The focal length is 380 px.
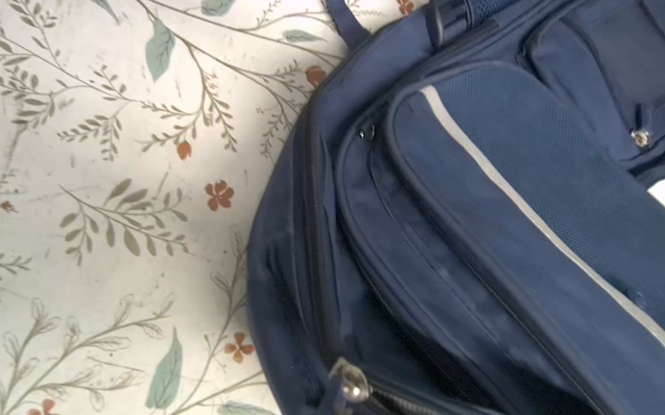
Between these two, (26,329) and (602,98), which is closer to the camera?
(26,329)

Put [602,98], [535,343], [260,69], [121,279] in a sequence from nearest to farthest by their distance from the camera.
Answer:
[535,343] → [121,279] → [260,69] → [602,98]

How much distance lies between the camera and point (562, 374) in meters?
0.151

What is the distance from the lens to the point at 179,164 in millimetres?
212

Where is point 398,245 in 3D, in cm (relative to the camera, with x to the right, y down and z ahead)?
(2.8, 1.6, 16.4)

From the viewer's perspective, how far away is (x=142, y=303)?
18.4cm

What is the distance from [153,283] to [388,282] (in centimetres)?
11.9

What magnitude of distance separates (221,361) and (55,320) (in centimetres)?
7.8

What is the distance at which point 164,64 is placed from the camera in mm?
227

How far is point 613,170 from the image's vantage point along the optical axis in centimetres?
22.4

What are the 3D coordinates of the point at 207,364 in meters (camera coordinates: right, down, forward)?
(-0.063, 0.074, 0.186)

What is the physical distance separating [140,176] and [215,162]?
4.0cm

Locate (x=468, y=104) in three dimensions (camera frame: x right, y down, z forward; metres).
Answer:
(0.074, -0.052, 0.217)

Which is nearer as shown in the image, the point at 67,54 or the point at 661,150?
the point at 67,54

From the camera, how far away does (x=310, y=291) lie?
0.140 m

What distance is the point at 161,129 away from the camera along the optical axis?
0.214 metres

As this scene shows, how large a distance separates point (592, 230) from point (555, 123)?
0.065 metres

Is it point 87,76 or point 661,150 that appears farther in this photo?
point 661,150

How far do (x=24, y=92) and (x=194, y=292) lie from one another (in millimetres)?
131

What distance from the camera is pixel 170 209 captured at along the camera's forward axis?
0.666 feet

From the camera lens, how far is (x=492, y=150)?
0.681ft

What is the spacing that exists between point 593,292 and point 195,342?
0.187 m

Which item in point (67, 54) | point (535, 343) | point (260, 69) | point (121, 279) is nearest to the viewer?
point (535, 343)
